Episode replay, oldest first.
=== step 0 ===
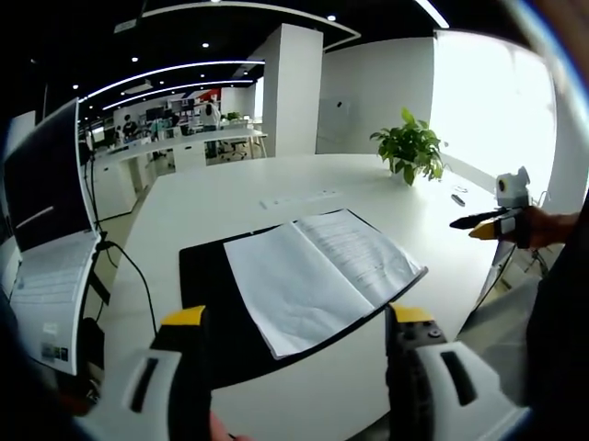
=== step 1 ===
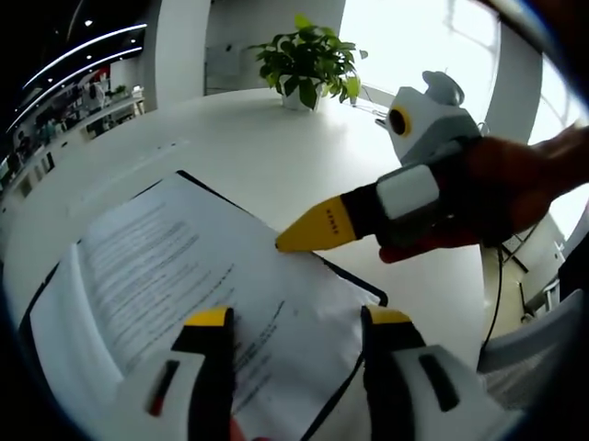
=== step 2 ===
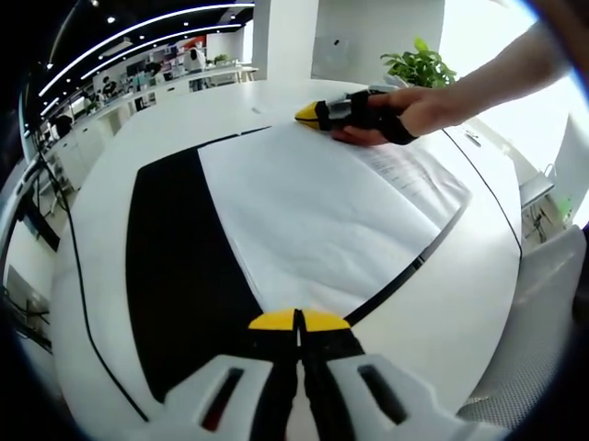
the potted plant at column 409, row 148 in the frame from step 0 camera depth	29.4 in
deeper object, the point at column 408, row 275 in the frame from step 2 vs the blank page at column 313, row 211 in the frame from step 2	the blank page at column 313, row 211 in the frame from step 2
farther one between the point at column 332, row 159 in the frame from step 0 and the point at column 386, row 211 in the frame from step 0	the point at column 332, row 159 in the frame from step 0
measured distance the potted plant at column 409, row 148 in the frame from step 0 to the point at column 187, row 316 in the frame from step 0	38.0 in
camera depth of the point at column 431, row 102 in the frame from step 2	6.3 in
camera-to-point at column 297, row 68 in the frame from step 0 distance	88.5 in
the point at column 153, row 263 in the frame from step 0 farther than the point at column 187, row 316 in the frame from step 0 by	10.4 in
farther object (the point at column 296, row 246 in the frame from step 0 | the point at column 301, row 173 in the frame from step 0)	the point at column 301, row 173 in the frame from step 0
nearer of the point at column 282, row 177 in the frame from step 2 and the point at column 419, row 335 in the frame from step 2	the point at column 419, row 335 in the frame from step 2
